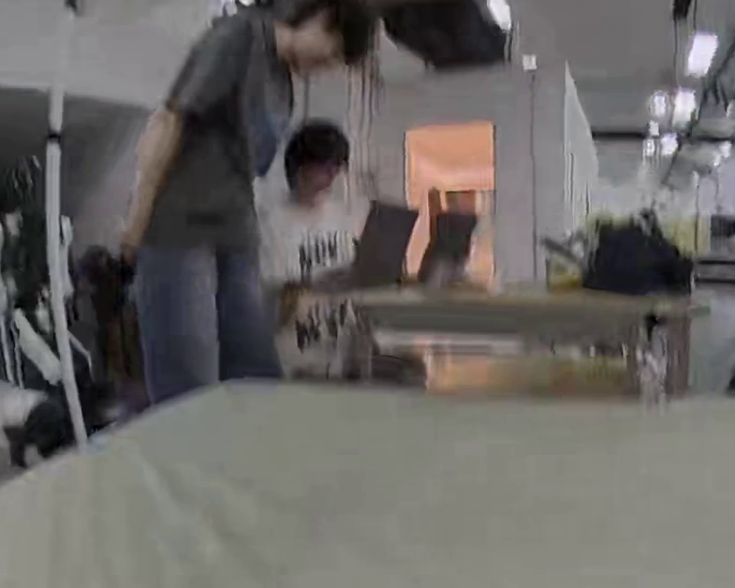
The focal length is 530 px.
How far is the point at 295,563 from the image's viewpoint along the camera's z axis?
51.4 centimetres

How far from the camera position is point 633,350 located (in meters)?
1.14

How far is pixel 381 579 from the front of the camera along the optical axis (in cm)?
46.6

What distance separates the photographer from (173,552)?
549 millimetres

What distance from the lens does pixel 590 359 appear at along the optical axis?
1191 mm

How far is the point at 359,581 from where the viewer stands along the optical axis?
463mm
